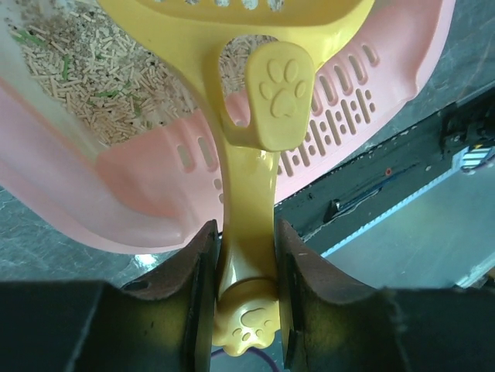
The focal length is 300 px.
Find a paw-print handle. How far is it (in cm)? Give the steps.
Location: (281, 71)
Edge pixels: (261, 149), (282, 42)
Span in the image = √((282 − 261)² + (149 − 42)²) = 109 px
Real span ≈ 2.9 cm
Depth = focal length × real span ÷ span in the image = 300 × 2.9 ÷ 109 = 8.0 cm
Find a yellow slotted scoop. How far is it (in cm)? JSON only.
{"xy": [188, 35], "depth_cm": 8.2}
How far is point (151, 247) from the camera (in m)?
0.16
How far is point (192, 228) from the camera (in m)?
0.17
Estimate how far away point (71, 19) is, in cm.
17.9
